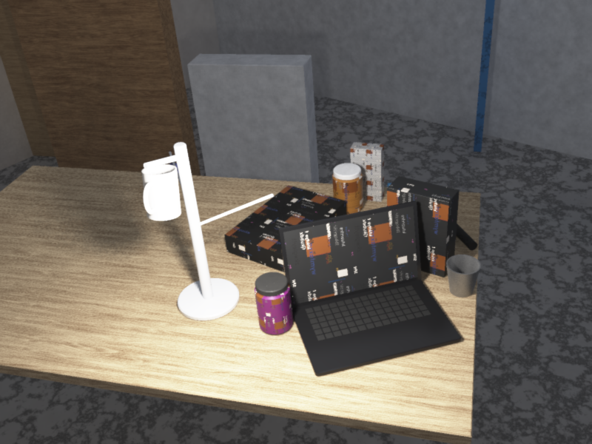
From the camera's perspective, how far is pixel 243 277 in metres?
1.63

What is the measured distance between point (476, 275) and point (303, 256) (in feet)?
1.31

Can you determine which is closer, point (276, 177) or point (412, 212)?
point (412, 212)

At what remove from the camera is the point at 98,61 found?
137.18 inches

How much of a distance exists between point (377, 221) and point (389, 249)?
0.08 meters

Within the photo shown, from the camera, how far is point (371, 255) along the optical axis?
149.8 cm

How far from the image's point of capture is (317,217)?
1.73 metres

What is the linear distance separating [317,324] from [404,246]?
27.9cm

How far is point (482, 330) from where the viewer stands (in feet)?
8.79

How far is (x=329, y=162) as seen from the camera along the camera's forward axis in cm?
404.3

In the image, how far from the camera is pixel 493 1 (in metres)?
3.52

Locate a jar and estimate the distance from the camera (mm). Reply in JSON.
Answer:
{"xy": [348, 186], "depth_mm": 1783}

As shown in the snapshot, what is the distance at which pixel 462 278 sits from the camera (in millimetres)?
1460

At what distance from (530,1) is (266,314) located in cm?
299.6

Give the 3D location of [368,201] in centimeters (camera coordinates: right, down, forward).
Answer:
(21.5, -6.0, 189.4)

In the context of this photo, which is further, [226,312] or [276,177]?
[276,177]

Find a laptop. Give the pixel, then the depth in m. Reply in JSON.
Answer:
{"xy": [361, 289], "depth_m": 1.522}

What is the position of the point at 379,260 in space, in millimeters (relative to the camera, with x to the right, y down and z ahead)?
(197, 91, 1508)

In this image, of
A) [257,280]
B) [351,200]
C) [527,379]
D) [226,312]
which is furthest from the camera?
[527,379]
